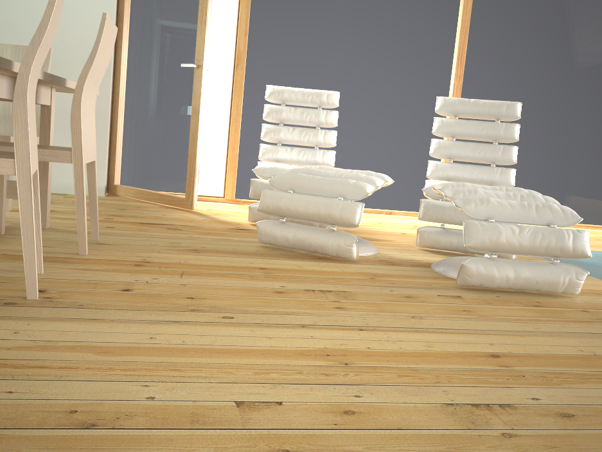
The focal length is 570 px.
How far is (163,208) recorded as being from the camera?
405 cm

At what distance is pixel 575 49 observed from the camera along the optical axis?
5062 millimetres

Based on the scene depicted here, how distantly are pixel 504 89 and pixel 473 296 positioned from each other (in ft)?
10.5

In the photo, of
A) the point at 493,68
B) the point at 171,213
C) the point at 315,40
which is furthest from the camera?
the point at 493,68

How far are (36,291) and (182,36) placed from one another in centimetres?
264

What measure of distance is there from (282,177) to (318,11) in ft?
7.17

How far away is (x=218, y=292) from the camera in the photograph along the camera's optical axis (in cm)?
207

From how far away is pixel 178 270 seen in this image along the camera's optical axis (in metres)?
2.34

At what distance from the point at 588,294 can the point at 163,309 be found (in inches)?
75.4

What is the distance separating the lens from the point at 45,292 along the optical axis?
1884 mm

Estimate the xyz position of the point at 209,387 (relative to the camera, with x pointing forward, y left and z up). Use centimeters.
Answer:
(131, 21, -37)

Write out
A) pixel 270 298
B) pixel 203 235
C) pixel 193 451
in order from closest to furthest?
1. pixel 193 451
2. pixel 270 298
3. pixel 203 235

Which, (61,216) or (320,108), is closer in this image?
(61,216)

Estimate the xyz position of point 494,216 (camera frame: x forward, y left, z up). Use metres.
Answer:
(2.52, -0.86, 0.04)

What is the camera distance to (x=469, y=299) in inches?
91.2

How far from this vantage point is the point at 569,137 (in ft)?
17.0

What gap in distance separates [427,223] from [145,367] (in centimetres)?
355

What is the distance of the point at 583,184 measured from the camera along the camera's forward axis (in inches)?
209

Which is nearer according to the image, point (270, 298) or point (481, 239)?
point (270, 298)

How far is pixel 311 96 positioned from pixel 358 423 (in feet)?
11.1

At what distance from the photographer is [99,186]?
14.3 ft

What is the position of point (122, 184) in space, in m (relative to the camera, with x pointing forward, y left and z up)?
(4.42, 1.39, 0.32)
